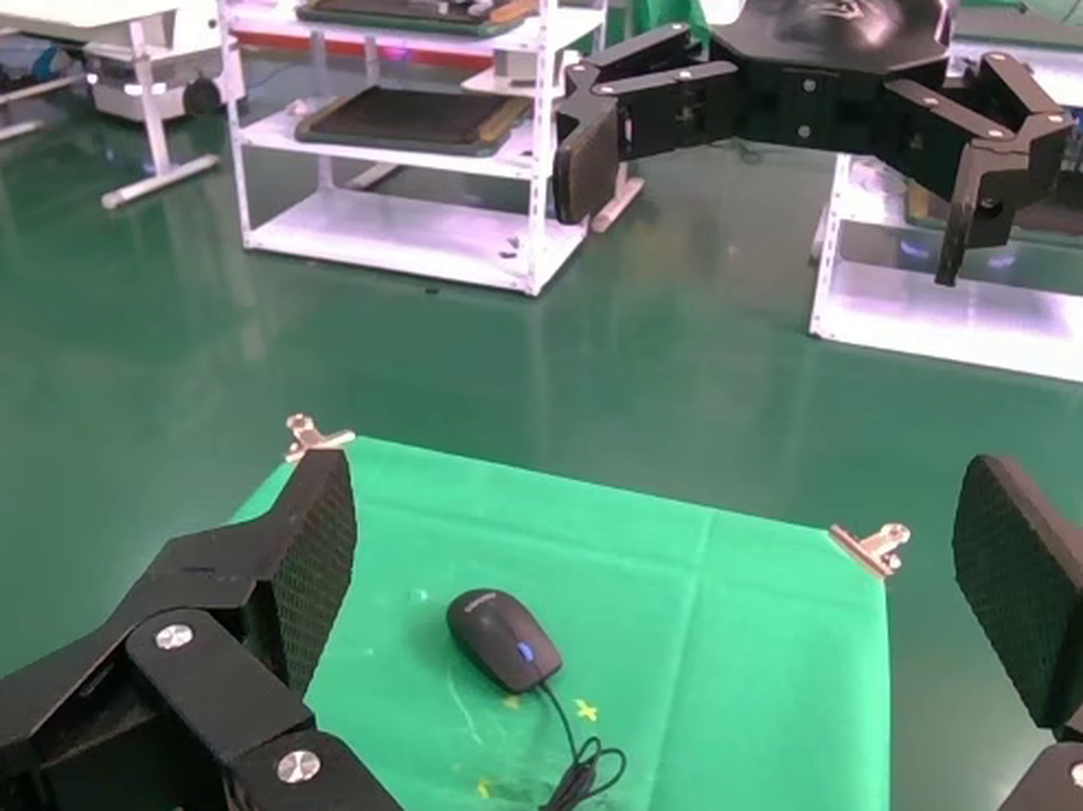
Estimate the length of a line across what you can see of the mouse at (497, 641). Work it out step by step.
Actual size ≈ 5.8 cm
Edge pixels: (476, 664), (528, 611)
Size in pixels = √((528 − 476)² + (664 − 611)²) = 74 px
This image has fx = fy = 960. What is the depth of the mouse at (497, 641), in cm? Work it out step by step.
Distance = focal length × actual size ÷ size in pixels = 960 × 5.8 ÷ 74 = 75.2 cm
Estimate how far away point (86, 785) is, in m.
0.10
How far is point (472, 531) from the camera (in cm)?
90.3
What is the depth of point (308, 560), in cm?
13.3
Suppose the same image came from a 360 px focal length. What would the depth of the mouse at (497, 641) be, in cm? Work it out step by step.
Distance = focal length × actual size ÷ size in pixels = 360 × 5.8 ÷ 74 = 28.2 cm
